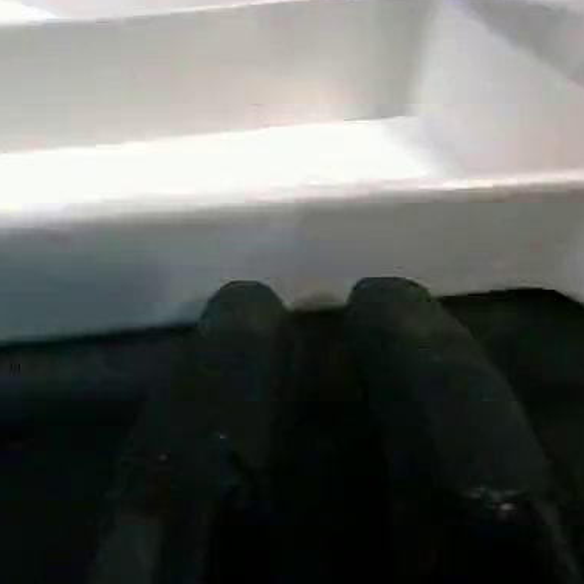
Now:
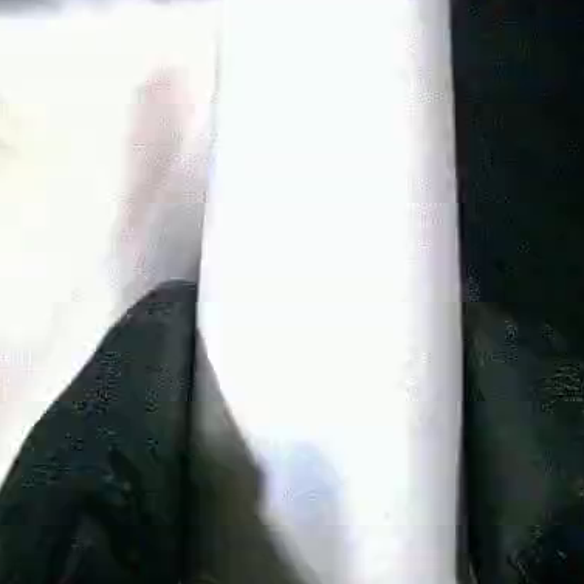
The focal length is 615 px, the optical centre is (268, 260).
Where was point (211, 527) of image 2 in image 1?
moved
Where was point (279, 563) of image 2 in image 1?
moved
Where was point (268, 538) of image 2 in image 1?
moved
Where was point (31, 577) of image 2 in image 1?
on the gripper
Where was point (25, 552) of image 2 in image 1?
on the gripper
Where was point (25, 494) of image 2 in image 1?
on the gripper
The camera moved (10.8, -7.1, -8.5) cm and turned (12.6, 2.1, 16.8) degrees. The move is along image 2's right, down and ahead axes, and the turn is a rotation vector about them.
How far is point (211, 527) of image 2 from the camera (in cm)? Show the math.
Same point in image 1: it moved, so can't triangulate
Depth ≈ 8.2 cm
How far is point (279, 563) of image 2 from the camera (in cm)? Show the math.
Same point in image 1: it moved, so can't triangulate
Depth ≈ 7.8 cm
